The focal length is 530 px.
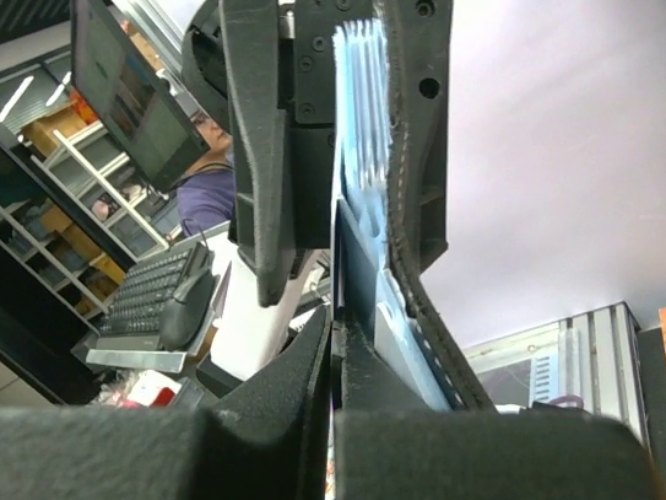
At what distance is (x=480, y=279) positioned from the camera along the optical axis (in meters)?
0.74

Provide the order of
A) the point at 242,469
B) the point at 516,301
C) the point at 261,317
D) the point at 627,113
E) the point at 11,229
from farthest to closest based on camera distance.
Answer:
1. the point at 11,229
2. the point at 516,301
3. the point at 627,113
4. the point at 261,317
5. the point at 242,469

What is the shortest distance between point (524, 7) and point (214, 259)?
445mm

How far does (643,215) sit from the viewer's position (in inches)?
23.69

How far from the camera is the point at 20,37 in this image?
4.27 metres

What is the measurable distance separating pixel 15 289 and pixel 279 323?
14.646 ft

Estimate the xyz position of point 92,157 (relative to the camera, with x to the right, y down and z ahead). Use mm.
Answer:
(-1869, -716, 4190)

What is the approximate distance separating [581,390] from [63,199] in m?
4.41

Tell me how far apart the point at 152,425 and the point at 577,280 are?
2.410ft

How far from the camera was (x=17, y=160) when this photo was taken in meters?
4.09

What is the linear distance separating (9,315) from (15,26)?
7.218 ft

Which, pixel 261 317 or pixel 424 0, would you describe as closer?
pixel 424 0

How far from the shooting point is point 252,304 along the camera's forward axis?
427mm

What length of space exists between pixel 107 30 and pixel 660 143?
595 mm

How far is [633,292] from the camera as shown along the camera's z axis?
66.5 cm

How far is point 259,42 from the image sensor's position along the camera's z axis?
189 millimetres

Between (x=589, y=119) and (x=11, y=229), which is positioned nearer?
(x=589, y=119)

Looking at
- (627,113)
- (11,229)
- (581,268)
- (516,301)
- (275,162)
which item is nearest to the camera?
(275,162)

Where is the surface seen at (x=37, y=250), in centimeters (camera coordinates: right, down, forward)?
(-237.3, 0.1, 433.9)

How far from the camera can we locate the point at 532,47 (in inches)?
21.28

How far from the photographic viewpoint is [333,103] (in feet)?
0.66

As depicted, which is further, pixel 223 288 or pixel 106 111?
pixel 106 111

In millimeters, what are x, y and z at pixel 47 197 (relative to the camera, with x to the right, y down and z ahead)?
(-2266, -418, 4283)
